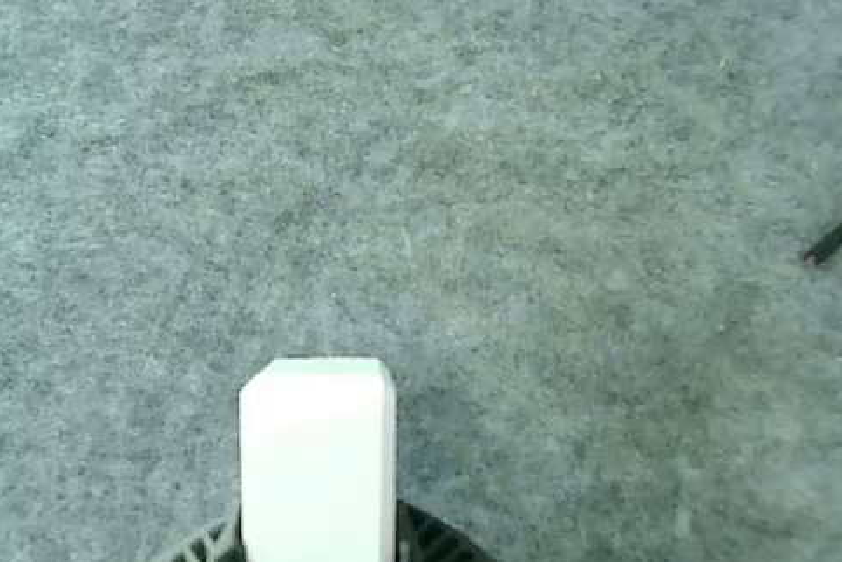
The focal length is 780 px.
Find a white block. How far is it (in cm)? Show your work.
Location: (316, 416)
Edge pixels: (244, 548), (393, 548)
Span in the image = 393 - 244 = 149 px
Physical span ≈ 2.2 cm
Depth = focal length × physical span / span in the image = 780 × 2.2 / 149 = 11.5 cm
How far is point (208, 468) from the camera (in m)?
0.172
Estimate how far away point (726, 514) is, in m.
0.169
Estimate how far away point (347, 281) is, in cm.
18.7
